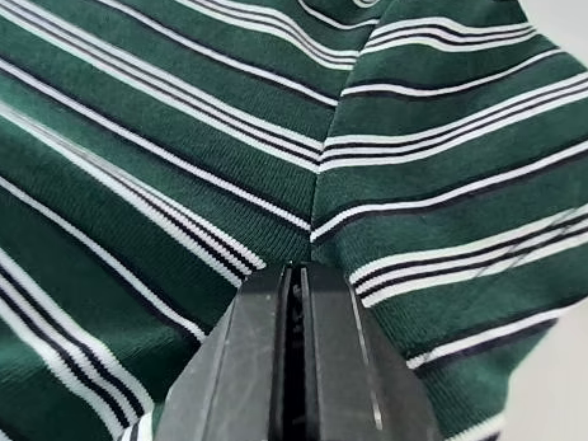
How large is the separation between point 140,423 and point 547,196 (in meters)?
0.10

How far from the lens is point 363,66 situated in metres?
0.12

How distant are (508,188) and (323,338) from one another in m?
0.07

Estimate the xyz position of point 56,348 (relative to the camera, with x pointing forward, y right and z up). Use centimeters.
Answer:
(7.8, -4.8, -2.6)

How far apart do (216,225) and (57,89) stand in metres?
0.06

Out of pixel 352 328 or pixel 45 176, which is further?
pixel 45 176

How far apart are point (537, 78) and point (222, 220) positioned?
0.10m

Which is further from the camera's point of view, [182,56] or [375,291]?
[182,56]

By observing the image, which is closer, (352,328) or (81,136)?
(352,328)

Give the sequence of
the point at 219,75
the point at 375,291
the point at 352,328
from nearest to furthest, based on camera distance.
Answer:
the point at 352,328 → the point at 375,291 → the point at 219,75

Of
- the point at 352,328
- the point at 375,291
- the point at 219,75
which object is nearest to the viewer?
the point at 352,328

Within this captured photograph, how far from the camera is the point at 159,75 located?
117mm

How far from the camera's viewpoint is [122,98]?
0.11 meters

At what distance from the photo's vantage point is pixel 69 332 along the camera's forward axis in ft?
0.27

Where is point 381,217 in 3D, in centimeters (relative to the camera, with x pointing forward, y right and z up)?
(9.4, 2.1, 0.1)

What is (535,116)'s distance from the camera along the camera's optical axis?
10.6 centimetres

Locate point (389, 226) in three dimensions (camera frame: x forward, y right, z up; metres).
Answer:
(0.092, 0.023, -0.002)

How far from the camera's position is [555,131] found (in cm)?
10.2

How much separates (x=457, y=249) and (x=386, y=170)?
2.7 centimetres

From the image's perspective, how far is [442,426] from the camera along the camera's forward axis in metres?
0.07

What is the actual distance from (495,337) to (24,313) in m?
0.10

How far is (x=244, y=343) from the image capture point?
0.196 feet

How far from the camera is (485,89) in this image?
0.370 ft
